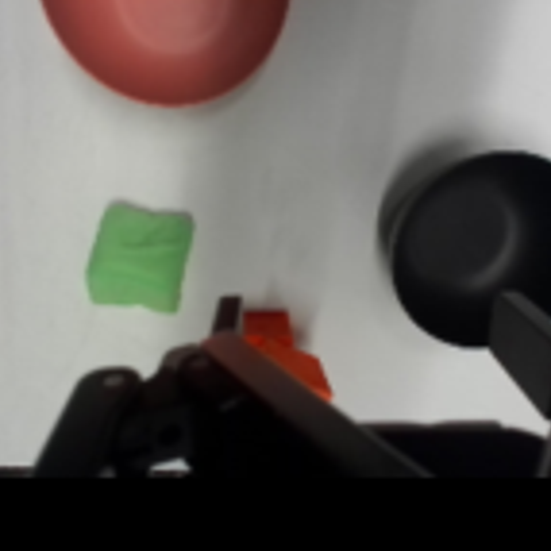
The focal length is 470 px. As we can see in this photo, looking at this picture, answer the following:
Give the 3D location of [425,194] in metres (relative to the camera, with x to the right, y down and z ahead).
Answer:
(0.135, -0.073, 0.414)

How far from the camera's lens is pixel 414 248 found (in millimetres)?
444

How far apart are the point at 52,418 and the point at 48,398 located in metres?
0.024

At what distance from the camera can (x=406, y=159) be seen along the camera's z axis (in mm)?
424

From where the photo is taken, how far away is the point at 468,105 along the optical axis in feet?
1.347

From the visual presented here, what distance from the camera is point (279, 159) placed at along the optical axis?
0.415m

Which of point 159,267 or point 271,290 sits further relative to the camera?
point 271,290

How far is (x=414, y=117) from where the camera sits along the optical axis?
0.410 m

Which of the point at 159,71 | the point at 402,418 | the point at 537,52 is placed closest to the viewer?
the point at 159,71

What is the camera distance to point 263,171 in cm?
41.8

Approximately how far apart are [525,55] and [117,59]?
34.7 cm

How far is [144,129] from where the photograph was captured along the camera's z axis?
1.298 ft

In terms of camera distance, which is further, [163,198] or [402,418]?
[402,418]

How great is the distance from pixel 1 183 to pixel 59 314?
0.132m

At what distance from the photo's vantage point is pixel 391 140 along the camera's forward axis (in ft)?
1.367

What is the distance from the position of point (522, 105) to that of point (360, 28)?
0.544 ft

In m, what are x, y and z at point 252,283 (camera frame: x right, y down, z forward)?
(-0.023, 0.007, 0.459)

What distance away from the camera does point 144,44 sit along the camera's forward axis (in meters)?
0.361

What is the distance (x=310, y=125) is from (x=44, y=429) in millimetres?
412

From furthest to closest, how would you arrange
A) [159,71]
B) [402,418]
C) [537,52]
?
[402,418] → [537,52] → [159,71]

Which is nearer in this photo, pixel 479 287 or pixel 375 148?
pixel 375 148

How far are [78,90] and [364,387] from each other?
40.3 centimetres

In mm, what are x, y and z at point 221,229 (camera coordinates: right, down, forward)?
(-51, -44, 436)
